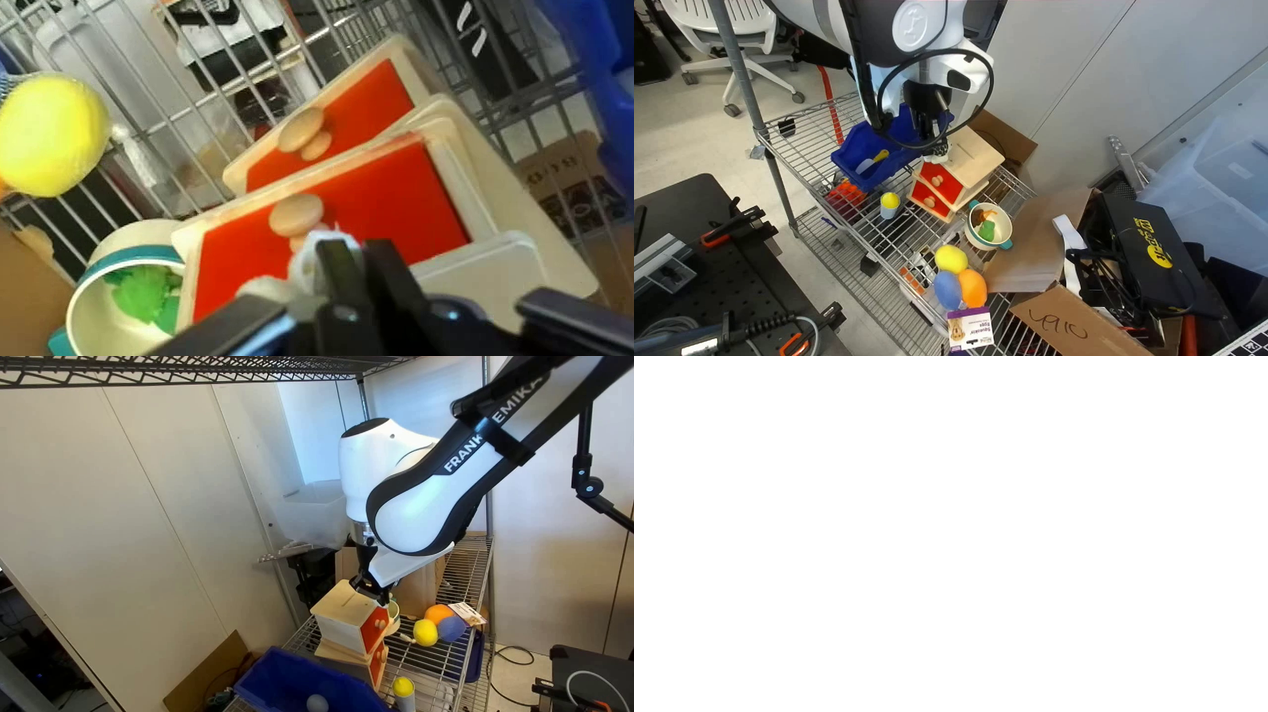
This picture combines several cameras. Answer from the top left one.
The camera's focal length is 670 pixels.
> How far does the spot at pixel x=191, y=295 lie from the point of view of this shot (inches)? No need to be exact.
12 in
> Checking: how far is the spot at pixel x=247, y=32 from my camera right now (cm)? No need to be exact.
76 cm
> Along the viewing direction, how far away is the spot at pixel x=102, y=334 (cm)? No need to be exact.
46 cm
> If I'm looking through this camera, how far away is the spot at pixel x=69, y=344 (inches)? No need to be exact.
17 in
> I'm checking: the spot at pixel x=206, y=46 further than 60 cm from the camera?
yes
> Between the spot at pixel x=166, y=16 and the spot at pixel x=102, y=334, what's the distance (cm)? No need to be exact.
40 cm
